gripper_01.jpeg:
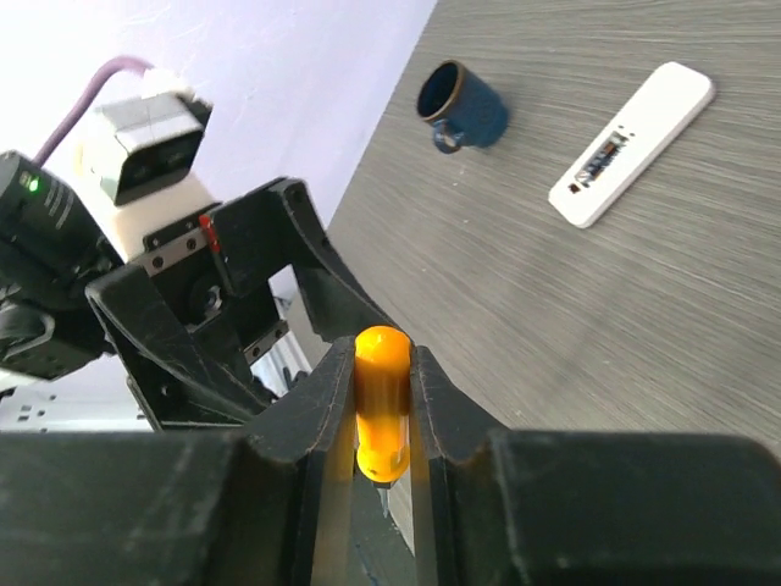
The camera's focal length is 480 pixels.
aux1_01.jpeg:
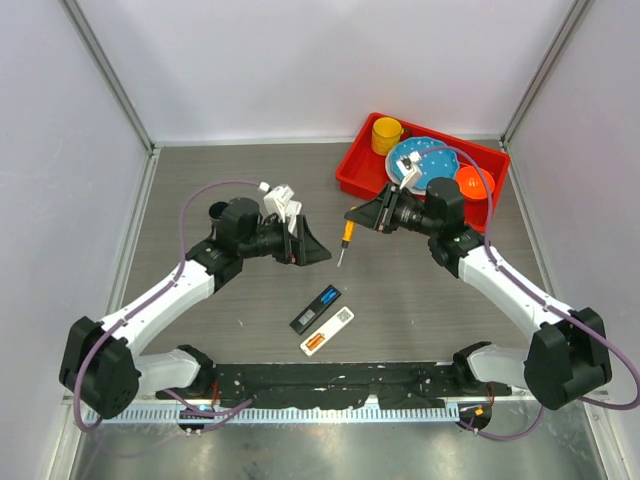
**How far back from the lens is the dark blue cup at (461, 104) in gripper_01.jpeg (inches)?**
17.6 inches

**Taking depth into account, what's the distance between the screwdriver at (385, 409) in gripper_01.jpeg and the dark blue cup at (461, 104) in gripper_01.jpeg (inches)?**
15.0 inches

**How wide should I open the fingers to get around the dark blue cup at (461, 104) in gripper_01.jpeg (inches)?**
3.6 inches

